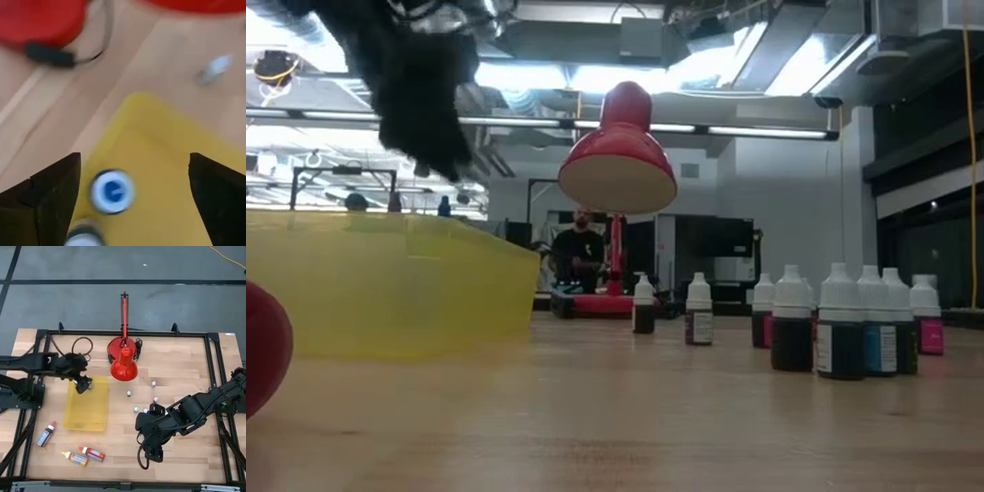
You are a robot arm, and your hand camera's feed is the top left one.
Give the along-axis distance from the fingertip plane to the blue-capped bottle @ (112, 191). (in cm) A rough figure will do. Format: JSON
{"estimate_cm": 3}
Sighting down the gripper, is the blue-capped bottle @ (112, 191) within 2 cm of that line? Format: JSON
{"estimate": false}
